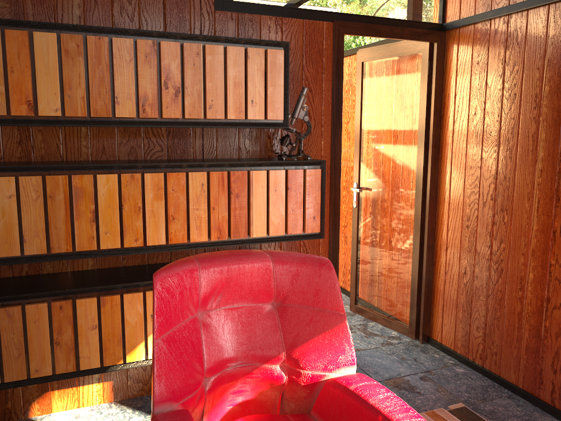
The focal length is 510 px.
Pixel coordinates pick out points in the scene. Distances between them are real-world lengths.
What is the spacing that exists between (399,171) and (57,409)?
7.83 feet

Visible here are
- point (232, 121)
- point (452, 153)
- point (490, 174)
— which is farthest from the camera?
point (452, 153)

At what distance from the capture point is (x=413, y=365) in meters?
2.97

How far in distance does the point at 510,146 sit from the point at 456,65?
63 centimetres

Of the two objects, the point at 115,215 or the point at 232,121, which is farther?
the point at 232,121

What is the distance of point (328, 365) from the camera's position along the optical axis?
152 centimetres

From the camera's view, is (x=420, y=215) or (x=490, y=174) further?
(x=420, y=215)

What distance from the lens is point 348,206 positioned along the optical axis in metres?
4.14

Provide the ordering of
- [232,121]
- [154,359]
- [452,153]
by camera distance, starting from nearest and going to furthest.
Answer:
[154,359], [232,121], [452,153]

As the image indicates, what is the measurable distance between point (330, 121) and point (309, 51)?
1.27ft

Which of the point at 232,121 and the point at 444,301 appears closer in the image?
the point at 232,121

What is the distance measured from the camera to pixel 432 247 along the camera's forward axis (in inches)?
125

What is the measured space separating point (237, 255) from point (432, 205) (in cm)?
188

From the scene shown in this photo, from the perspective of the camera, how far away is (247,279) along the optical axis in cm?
158

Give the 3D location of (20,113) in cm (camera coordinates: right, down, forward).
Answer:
(-98, -37, 193)

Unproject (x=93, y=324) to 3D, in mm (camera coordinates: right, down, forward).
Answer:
(-786, 481, 2147)

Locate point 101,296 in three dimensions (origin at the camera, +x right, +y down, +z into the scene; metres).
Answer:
(-0.75, 0.36, 2.15)

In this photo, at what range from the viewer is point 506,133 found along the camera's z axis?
263cm

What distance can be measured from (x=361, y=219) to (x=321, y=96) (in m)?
1.22

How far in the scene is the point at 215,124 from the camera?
2.25 metres

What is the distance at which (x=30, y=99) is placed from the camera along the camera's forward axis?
1937 mm

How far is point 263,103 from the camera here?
7.54 feet

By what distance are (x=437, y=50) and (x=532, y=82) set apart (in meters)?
0.68
